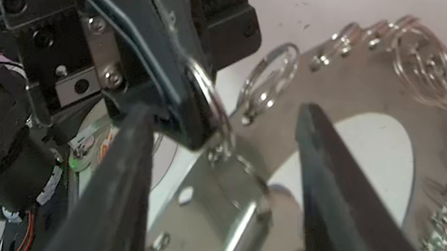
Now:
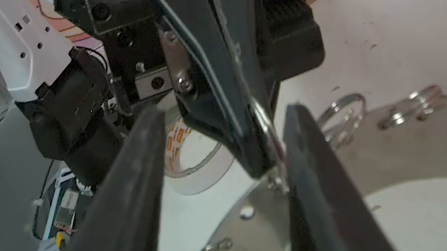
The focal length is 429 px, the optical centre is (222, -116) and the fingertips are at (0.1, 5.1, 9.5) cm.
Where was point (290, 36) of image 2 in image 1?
[226, 21]
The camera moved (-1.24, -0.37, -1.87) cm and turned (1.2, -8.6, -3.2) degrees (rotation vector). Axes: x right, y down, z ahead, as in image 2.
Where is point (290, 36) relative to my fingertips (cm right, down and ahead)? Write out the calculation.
Match in image 1: (226, 21)
Lens distortion: small
Without the rotation = (226, 21) rotated by (-1.2, 8.6, 3.2) degrees = (283, 34)
Parallax in x = 283 − 290 = -7 px, too small to triangulate
Estimated depth ≈ 20.5 cm
Right of the camera ≈ 3.3 cm
Down from the camera ≈ 6.8 cm
From the fingertips = (right, down, depth) − fingertips = (3.3, 6.8, 20.5) − (0.1, 5.1, 9.5) = (3.2, 1.7, 11.0) cm
Would closing now pinch that exact spot? no
